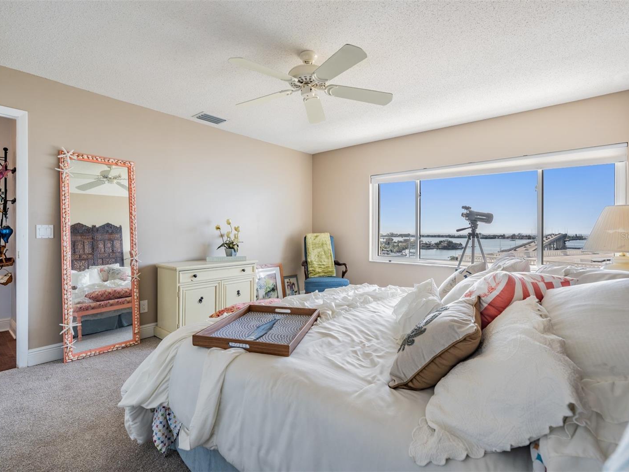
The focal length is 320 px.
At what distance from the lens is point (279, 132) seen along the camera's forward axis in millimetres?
4360

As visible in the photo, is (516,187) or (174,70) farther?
(516,187)

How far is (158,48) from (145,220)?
5.97 feet

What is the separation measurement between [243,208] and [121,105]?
186cm

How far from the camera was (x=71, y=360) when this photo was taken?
2865 millimetres

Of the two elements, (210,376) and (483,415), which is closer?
(483,415)

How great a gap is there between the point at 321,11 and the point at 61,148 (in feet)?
8.63

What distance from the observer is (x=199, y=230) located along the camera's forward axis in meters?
4.05

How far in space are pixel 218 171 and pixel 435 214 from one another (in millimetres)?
2994

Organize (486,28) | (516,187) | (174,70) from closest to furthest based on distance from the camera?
(486,28) → (174,70) → (516,187)

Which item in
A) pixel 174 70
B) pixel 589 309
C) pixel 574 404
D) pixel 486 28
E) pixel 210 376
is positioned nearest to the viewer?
pixel 574 404

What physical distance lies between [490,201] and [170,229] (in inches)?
154

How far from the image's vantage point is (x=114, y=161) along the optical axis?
326cm

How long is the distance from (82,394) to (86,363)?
65 cm

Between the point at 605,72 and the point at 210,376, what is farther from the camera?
the point at 605,72

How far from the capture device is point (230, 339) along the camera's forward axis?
1498 millimetres

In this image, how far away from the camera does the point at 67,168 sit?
2937mm

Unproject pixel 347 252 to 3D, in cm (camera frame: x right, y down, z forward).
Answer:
(52, 26, 523)

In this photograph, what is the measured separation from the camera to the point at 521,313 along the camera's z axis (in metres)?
1.22

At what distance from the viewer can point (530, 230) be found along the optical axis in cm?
383

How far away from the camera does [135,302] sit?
3.33 meters

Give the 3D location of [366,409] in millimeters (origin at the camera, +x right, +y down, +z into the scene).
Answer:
(165, 557, 1048)

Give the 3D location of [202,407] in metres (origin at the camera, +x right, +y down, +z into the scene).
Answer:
(-0.45, 0.69, 1.30)
